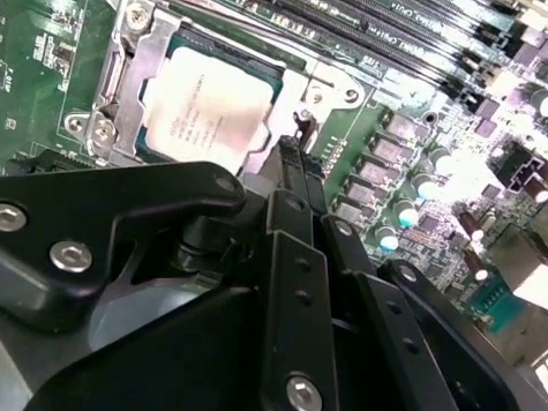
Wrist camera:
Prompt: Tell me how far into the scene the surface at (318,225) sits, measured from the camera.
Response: About 12.3 cm

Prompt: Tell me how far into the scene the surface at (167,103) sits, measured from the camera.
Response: About 16.8 cm

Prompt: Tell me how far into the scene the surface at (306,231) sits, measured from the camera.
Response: About 11.0 cm

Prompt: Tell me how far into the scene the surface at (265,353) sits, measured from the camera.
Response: About 6.7 cm

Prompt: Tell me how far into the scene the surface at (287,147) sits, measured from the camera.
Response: About 15.3 cm

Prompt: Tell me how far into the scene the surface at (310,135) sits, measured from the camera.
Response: About 17.6 cm

